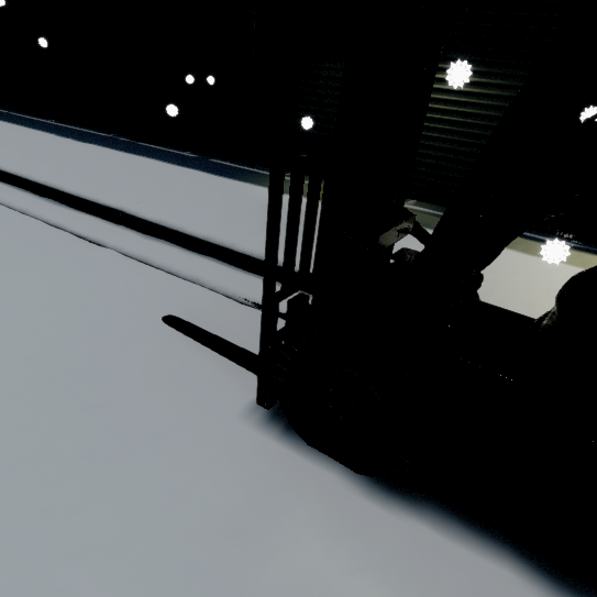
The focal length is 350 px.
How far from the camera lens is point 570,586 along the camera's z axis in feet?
4.22

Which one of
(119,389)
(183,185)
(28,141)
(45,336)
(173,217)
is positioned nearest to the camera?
(119,389)

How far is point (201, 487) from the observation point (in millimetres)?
1517

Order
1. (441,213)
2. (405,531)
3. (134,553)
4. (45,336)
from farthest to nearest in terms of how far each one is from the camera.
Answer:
(441,213)
(45,336)
(405,531)
(134,553)

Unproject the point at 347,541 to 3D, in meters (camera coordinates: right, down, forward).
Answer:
(0.20, 0.96, 1.37)

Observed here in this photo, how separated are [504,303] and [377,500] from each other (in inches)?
81.2

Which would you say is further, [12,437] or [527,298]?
[527,298]

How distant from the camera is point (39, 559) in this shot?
4.11 feet

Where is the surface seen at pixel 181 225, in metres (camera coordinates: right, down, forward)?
(-1.14, -0.72, 3.57)

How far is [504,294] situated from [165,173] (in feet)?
17.2

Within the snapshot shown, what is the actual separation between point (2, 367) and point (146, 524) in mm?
1350

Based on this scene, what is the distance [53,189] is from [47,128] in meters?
5.95

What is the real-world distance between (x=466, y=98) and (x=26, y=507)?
6673 millimetres

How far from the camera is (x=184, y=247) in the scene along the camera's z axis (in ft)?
11.9

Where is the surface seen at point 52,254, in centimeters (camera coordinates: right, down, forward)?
(-225, -40, 338)

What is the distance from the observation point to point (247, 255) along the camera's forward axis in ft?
10.6

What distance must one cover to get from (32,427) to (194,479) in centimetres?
83

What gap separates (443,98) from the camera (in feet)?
18.2

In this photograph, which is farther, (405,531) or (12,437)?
(12,437)

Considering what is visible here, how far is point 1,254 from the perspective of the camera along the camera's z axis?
3.26 m

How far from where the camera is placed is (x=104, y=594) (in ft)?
3.86

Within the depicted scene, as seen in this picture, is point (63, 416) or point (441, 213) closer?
point (63, 416)

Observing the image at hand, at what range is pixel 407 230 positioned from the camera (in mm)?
1851
